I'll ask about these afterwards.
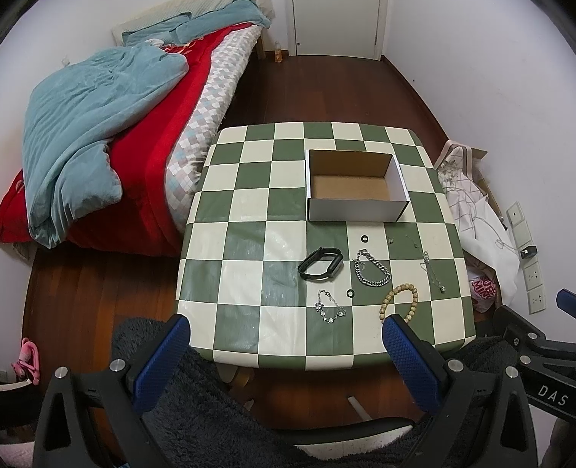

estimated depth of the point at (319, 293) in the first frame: 376 mm
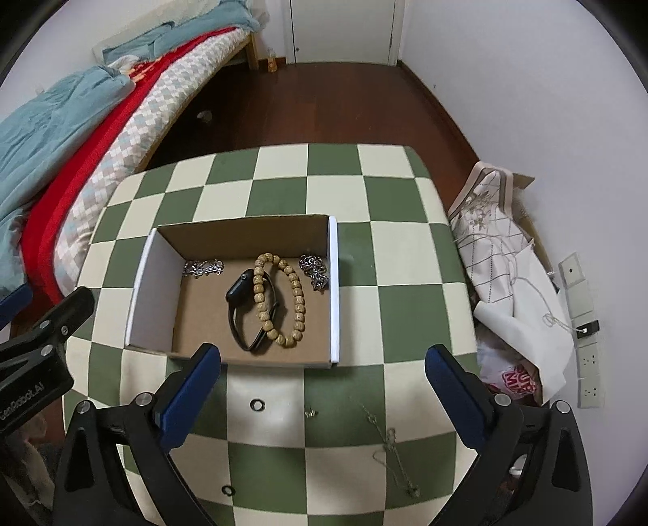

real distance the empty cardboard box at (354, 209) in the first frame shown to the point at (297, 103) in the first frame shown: 1285 mm
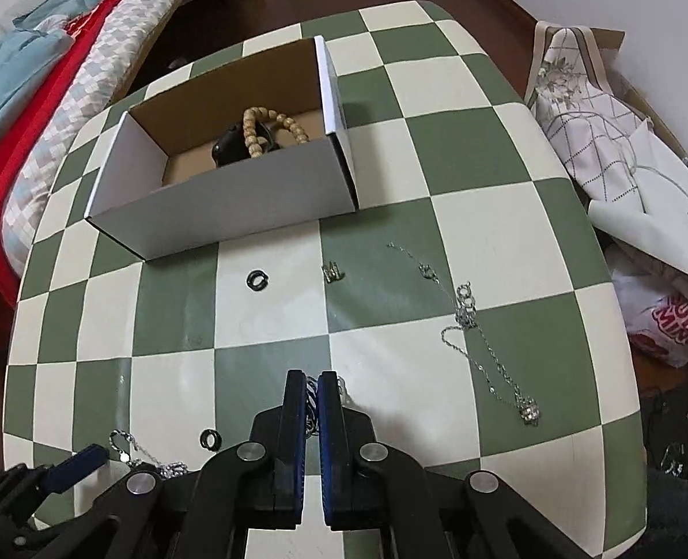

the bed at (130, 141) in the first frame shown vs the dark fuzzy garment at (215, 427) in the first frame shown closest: the dark fuzzy garment
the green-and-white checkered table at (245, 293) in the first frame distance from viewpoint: 384 mm
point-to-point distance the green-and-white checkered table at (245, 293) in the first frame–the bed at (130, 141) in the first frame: 565 mm
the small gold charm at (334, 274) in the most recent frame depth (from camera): 218 mm
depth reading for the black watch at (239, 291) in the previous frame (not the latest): 222 mm
